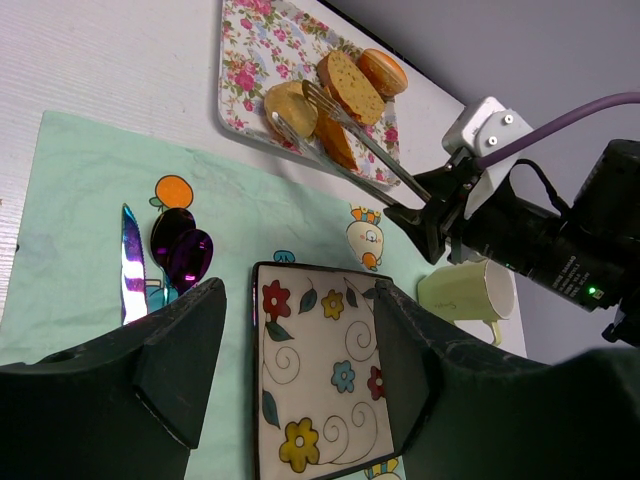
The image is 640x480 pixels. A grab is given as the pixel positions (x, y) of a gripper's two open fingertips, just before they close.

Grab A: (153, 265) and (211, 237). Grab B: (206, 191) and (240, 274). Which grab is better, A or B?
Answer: A

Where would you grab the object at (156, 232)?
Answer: [[150, 201], [194, 294]]

